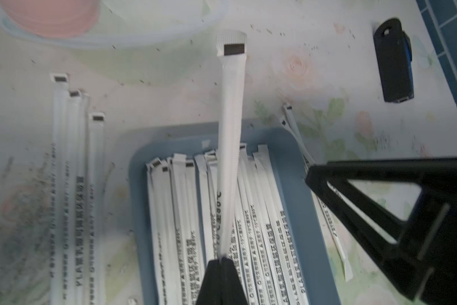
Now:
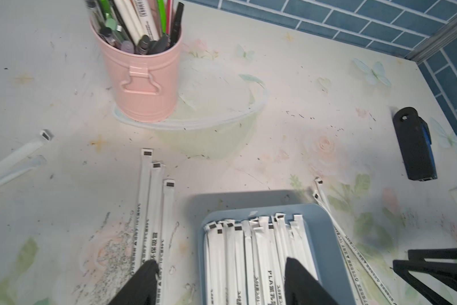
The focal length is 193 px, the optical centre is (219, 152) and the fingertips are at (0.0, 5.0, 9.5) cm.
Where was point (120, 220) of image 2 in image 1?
[29, 166]
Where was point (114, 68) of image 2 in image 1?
out of view
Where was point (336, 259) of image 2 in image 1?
[303, 188]
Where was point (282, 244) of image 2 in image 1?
[243, 177]
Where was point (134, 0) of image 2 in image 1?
out of view
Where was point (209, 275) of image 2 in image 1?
[154, 218]
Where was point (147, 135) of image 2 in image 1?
[58, 56]
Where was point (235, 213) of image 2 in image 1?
[183, 145]
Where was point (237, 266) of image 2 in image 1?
[190, 205]
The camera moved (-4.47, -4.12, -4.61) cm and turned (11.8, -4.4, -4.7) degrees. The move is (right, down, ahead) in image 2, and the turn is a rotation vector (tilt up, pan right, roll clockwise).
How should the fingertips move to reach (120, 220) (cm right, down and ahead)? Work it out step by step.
In image 1: (29, 166)
Lens distortion: small
With the camera's turn undone = (29, 166) rotated by (-11.8, 4.4, 4.7) degrees = (50, 190)
Shift in x = 50 − 120 = -70 px
Pixels from centre = 50 − 219 = -169 px
Depth = (focal length × move right − pixels from centre × move ahead) / shift = (193 × (-4.47) − (-169) × (-4.61)) / (-70) = (-862.71 − 779.09) / (-70) = -1641.8 / (-70) = 23.5 cm
Right of the camera ≈ -12.2 cm
Down from the camera ≈ 7.7 cm
From the fingertips = (right, down, depth) − fingertips = (-12.2, 7.7, 23.5) − (0.0, 5.0, 9.5) = (-12.2, 2.7, 14.0) cm
Between the fingers? no
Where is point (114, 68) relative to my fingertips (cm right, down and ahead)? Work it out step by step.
In image 1: out of view, so can't triangulate
Depth ≈ 21.0 cm
Right of the camera ≈ -11.5 cm
Down from the camera ≈ -8.6 cm
From the fingertips = (right, down, depth) − fingertips = (-11.5, -8.6, 21.0) − (0.0, 5.0, 9.5) = (-11.5, -13.6, 11.5) cm
Between the fingers? no
